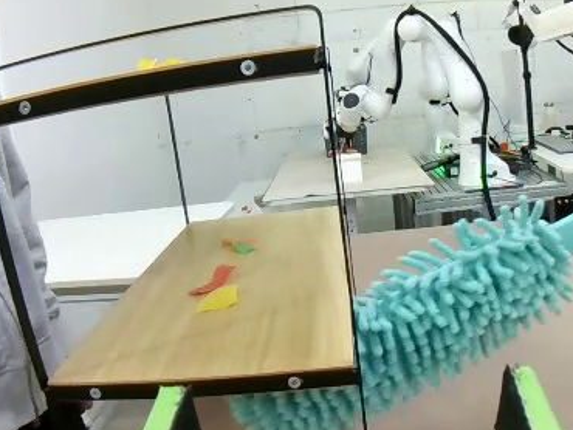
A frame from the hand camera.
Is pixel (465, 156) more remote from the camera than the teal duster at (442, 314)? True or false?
True.

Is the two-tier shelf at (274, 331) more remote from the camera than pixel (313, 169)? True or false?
False.

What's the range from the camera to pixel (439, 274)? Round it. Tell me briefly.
The range from the camera to pixel (439, 274) is 40 cm.

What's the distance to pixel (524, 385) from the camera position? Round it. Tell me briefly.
From the viewpoint of this photo, pixel (524, 385) is 12 cm away.

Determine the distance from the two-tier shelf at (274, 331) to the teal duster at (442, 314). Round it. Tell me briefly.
Straight-line distance, the two-tier shelf at (274, 331) to the teal duster at (442, 314): 12 cm.

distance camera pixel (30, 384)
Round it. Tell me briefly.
In this image, the depth of pixel (30, 384) is roughly 58 cm.

